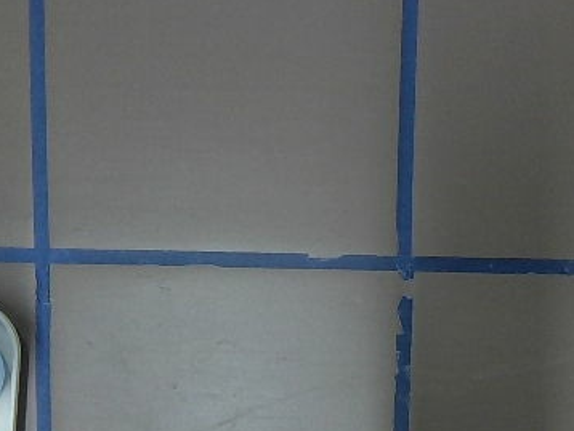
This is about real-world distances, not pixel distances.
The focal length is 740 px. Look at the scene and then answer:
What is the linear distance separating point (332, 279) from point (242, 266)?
0.195ft

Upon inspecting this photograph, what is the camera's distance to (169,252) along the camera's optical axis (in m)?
0.494

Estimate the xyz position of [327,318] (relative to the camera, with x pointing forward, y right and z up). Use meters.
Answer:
(0.484, 0.027, -0.067)

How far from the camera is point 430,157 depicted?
1.564 ft

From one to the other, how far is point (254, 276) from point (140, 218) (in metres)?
0.084

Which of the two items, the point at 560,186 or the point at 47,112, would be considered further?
the point at 47,112

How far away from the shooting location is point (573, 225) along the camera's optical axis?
18.43 inches

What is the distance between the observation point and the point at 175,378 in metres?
0.494

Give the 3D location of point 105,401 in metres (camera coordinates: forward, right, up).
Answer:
(0.499, -0.122, -0.125)

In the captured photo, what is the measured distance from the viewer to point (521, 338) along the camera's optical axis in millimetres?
472

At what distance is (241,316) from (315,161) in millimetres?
113

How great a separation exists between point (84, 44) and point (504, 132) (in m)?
0.275

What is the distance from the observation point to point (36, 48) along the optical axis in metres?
0.501

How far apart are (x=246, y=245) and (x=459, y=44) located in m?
0.187

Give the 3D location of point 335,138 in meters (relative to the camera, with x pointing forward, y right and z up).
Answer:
(0.483, 0.032, 0.049)

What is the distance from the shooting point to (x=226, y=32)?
48.9 centimetres

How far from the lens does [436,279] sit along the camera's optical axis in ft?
1.564

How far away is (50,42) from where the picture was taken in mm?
500

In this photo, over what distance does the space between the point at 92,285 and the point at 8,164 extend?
0.096 m

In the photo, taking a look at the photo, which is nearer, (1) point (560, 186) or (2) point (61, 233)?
(1) point (560, 186)
